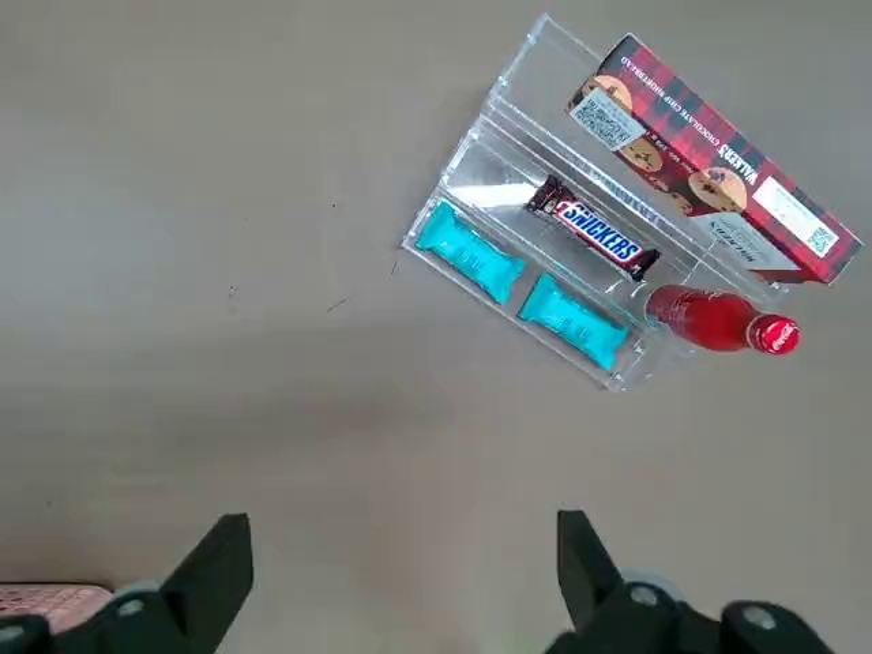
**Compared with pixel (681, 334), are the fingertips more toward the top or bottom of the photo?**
bottom

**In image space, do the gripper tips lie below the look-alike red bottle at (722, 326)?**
yes

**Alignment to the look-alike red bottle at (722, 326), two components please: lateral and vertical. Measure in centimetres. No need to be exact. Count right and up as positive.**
24, 3

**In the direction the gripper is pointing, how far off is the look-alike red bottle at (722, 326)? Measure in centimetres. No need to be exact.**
27

